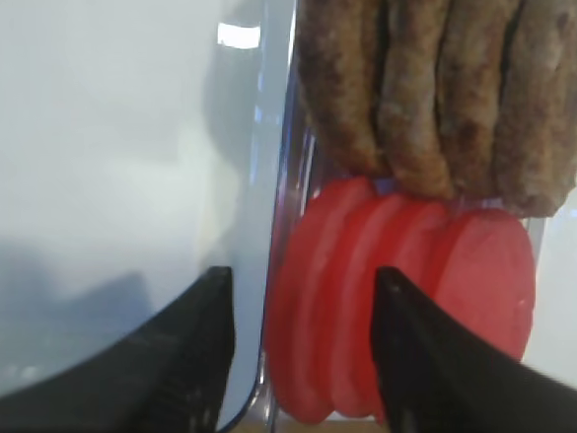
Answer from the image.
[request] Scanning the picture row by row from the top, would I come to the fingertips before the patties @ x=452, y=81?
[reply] no
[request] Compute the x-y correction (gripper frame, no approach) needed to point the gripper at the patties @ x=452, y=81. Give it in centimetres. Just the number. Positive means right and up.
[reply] (4.1, 5.1)
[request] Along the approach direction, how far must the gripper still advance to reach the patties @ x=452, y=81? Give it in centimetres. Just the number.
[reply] 3.2
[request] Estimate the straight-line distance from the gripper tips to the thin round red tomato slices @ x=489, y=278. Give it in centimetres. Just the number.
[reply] 10.0
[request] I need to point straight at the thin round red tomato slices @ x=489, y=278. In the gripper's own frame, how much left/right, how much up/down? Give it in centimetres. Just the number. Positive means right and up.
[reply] (7.3, -2.9)
